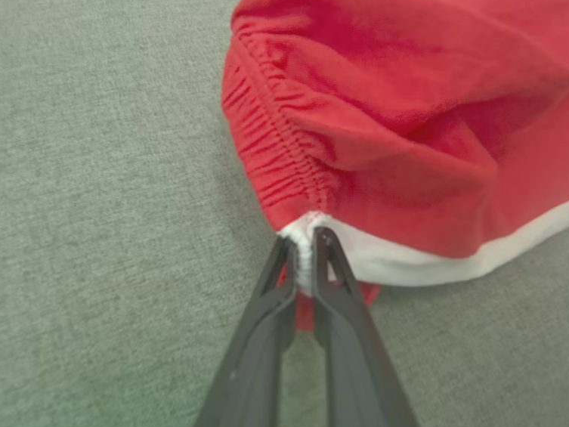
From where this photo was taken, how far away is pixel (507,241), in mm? The camera is 140 mm from pixel (507,241).
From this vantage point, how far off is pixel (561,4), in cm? It's 12.8 cm away.
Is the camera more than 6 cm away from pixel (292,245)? Yes
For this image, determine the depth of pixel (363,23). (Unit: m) Pixel (363,23) sits about 0.114 m away.
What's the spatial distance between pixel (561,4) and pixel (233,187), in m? That's roughly 0.139 m.
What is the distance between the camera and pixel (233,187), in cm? About 13.9 cm from the camera.
